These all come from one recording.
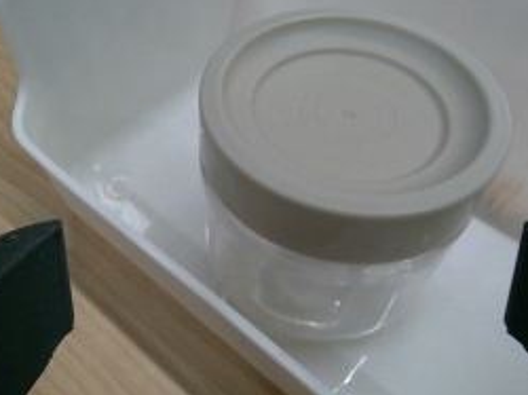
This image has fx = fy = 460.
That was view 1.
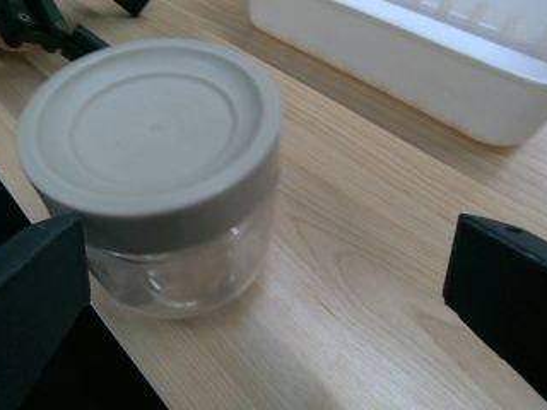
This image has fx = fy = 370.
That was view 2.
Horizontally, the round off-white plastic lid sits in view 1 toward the right.
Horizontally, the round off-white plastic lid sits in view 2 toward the left.
